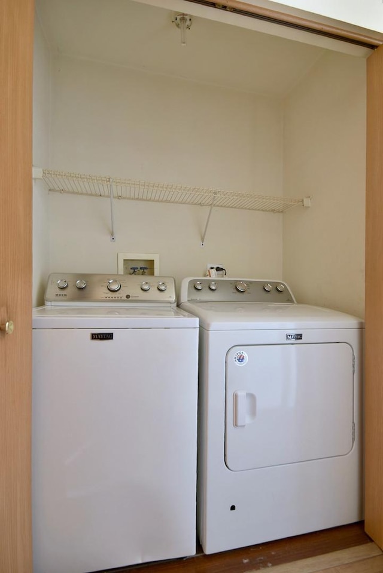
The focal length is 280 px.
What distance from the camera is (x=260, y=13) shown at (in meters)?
1.07

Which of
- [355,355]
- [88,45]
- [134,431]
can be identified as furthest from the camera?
[88,45]

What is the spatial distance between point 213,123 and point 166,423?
2039 millimetres

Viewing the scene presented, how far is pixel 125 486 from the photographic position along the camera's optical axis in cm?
107

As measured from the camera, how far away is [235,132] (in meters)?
2.16

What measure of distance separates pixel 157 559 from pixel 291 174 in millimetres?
2343

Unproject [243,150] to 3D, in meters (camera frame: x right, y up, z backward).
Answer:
(0.40, 1.05, -2.18)

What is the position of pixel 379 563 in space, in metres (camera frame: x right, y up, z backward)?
(0.76, -1.11, -1.13)

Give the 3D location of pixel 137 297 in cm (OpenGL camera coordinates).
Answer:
(-31, -7, -165)

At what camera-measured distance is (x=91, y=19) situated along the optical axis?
159 centimetres

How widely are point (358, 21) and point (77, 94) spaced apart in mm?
1612

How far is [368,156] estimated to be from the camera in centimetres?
125

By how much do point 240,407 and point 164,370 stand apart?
35 centimetres

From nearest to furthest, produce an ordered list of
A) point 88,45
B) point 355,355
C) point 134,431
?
point 134,431 < point 355,355 < point 88,45

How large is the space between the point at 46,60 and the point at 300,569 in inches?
114

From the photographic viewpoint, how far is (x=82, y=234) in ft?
6.23

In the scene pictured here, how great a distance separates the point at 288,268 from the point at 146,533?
5.92 feet

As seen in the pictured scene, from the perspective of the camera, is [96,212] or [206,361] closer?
[206,361]

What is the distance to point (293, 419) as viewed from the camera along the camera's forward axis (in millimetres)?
1218

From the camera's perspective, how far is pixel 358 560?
1146mm

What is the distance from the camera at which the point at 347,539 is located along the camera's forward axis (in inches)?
48.9

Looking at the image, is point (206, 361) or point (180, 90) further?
point (180, 90)

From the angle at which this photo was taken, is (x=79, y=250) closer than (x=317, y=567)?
No
